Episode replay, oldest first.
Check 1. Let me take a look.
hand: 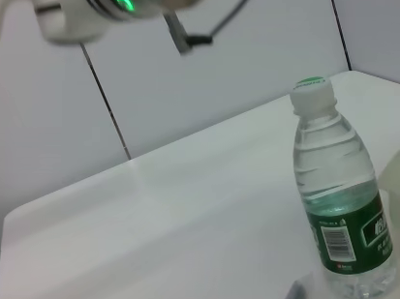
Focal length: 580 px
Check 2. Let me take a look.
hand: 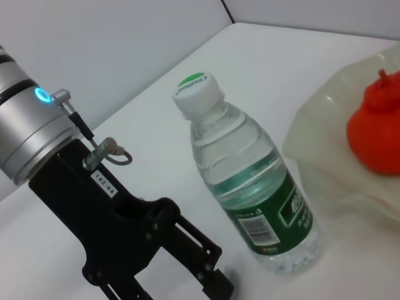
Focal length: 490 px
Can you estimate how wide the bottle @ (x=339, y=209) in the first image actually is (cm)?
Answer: ~5.8 cm
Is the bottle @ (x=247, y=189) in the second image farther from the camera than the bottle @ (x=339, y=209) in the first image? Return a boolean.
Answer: false
